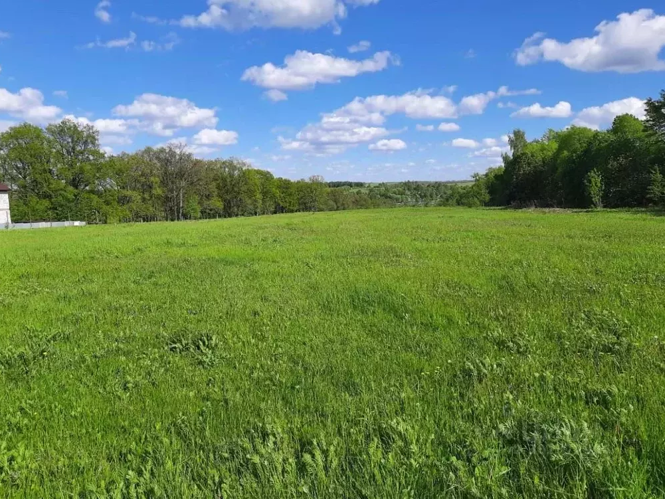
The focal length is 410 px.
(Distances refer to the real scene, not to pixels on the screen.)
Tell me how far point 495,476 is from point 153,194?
8258 centimetres

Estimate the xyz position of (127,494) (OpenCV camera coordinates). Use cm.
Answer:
(-144, 173, 288)

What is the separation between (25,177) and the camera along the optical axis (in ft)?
219

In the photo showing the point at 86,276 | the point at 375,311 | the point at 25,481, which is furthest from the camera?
the point at 86,276

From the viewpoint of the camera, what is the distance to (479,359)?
4.88 m

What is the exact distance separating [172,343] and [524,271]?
8155mm

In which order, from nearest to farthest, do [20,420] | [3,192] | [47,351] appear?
[20,420] → [47,351] → [3,192]

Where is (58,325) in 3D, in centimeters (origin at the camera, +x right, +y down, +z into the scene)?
(-467, 130, 694)

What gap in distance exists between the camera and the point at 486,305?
282 inches

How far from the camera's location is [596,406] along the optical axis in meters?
3.68

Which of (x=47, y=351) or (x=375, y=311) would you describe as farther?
(x=375, y=311)

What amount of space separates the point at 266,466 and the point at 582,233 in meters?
19.7

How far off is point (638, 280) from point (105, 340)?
1018cm

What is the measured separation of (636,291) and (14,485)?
30.8ft

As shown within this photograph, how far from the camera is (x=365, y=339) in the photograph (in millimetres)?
5853

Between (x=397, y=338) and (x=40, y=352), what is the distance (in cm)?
500

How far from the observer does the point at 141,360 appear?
5.32 m

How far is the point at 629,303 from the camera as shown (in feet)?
22.8

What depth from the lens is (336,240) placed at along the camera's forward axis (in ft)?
64.9

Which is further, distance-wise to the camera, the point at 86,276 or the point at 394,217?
the point at 394,217

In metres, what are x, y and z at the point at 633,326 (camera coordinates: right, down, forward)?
(4.22, 1.08, 5.76)

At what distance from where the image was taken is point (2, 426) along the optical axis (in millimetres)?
3817

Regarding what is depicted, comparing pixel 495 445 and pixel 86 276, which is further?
pixel 86 276
